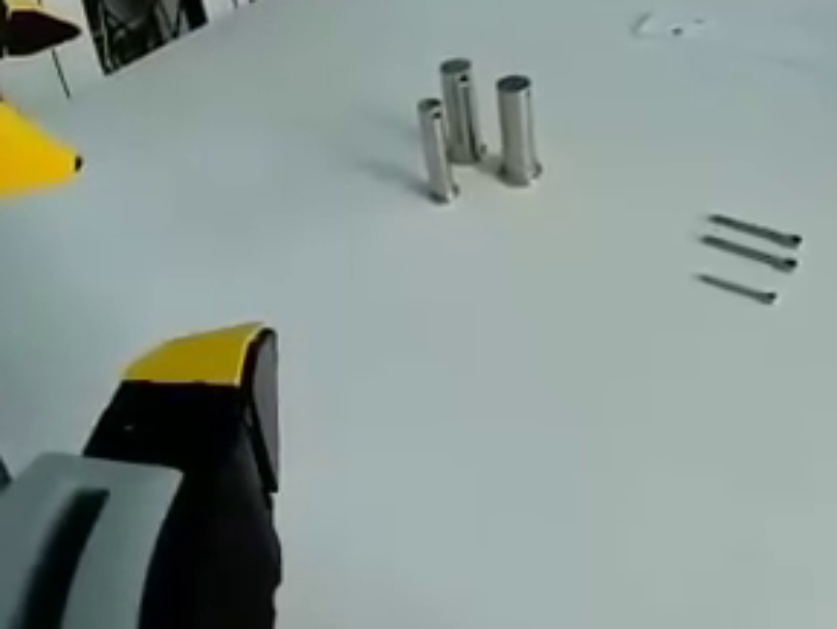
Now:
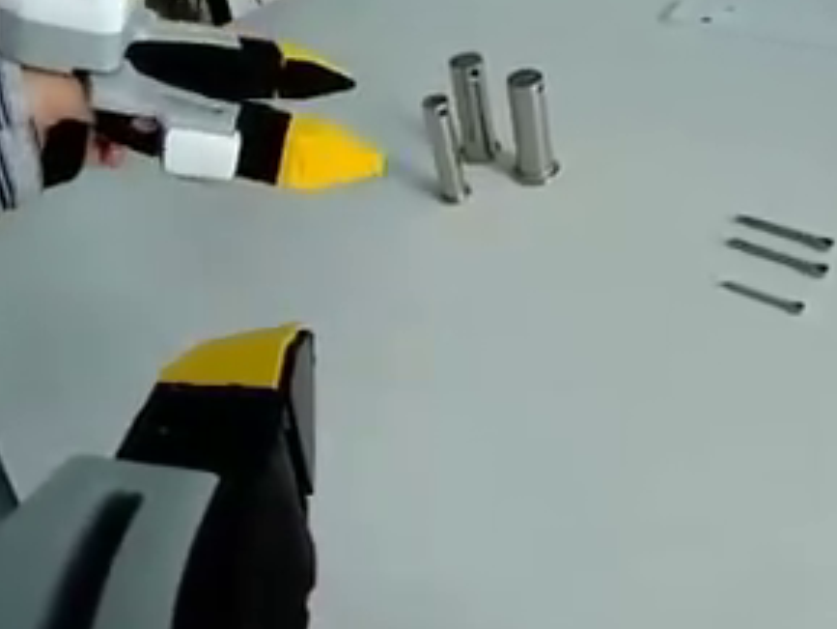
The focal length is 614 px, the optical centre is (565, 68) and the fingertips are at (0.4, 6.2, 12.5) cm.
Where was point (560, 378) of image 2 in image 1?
[551, 364]
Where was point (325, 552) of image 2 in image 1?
[292, 549]
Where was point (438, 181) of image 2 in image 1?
[429, 181]
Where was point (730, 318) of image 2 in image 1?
[705, 312]
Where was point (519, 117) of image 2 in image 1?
[507, 121]
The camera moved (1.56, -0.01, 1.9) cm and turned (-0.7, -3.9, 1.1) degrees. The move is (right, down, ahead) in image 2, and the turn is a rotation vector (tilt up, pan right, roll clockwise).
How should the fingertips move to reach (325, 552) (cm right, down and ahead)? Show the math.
Same point in image 1: (292, 549)
Lens distortion: too large to triangulate
Estimated depth ≈ 15.1 cm
Right of the camera ≈ -8.4 cm
Down from the camera ≈ 16.8 cm
From the fingertips = (right, down, depth) - fingertips = (-8.4, 16.8, 15.1) - (0.4, 6.2, 12.5) = (-8.8, 10.6, 2.6) cm
Between the fingers? no
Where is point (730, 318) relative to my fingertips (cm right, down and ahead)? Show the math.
Same point in image 1: (705, 312)
Lens distortion: too large to triangulate
Estimated depth ≈ 24.5 cm
Right of the camera ≈ 7.2 cm
Down from the camera ≈ 10.9 cm
From the fingertips = (right, down, depth) - fingertips = (7.2, 10.9, 24.5) - (0.4, 6.2, 12.5) = (6.8, 4.7, 12.0) cm
Between the fingers? no
